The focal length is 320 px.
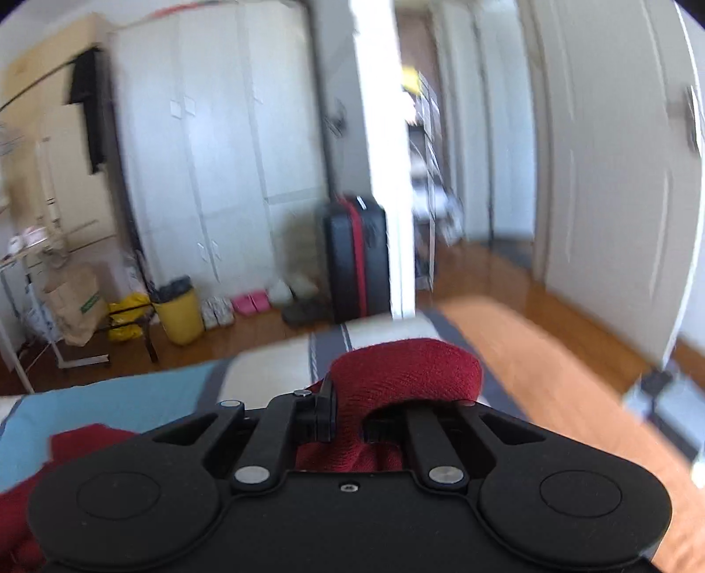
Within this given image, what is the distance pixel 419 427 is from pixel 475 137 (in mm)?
2574

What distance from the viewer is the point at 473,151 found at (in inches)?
84.41

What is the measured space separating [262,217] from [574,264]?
5.241 feet

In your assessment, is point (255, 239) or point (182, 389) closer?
point (182, 389)

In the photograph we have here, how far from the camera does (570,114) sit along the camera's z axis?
3.524 ft

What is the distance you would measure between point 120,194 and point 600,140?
7.425ft

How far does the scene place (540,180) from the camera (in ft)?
4.735

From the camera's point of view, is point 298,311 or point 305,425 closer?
point 305,425

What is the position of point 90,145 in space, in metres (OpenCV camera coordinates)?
(-1.105, -0.700, 0.960)

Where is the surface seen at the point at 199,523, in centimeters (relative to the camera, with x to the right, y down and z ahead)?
(-2.4, 3.5, 4.1)

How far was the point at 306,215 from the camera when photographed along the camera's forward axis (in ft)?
5.713

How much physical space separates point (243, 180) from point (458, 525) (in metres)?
1.737

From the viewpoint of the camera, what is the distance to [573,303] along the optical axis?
135.8cm

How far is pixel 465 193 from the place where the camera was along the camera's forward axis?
2277 mm

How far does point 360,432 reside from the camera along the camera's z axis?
98mm

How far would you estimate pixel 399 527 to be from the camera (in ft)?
0.146

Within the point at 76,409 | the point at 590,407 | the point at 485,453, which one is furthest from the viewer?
the point at 76,409

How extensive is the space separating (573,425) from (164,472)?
16.04 inches

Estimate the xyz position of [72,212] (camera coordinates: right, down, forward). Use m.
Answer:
(-1.532, -0.535, 1.302)

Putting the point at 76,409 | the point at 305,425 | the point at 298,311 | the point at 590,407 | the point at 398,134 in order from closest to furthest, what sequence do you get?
the point at 305,425 → the point at 590,407 → the point at 76,409 → the point at 398,134 → the point at 298,311

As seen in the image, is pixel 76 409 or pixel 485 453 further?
pixel 76 409

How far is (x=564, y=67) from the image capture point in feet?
3.203

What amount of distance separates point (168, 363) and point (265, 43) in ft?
5.506
